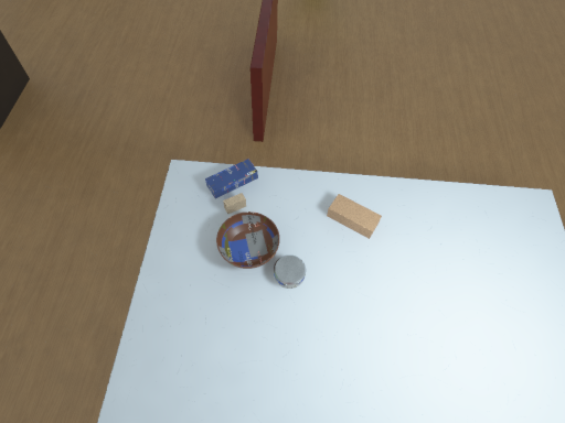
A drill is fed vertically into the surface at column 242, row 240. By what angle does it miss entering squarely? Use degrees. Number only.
0

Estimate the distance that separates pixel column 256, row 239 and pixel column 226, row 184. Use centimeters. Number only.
18.9

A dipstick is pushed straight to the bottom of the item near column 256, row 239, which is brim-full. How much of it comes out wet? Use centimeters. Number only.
4.5

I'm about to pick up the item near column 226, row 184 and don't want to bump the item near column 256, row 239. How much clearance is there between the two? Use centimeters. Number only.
10.6

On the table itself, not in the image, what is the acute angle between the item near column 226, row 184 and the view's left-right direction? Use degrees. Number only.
32

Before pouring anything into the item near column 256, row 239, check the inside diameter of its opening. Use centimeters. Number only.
16.3

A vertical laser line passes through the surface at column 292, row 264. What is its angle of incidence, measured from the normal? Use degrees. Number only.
0

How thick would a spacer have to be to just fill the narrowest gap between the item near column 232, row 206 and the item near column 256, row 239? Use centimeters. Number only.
3.9

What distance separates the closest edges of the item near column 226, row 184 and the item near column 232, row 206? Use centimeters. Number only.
4.2

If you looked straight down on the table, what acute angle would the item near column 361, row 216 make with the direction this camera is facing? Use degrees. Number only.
60

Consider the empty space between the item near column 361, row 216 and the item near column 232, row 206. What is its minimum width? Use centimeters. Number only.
23.5

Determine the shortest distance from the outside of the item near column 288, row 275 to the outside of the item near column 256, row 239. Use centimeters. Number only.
1.4

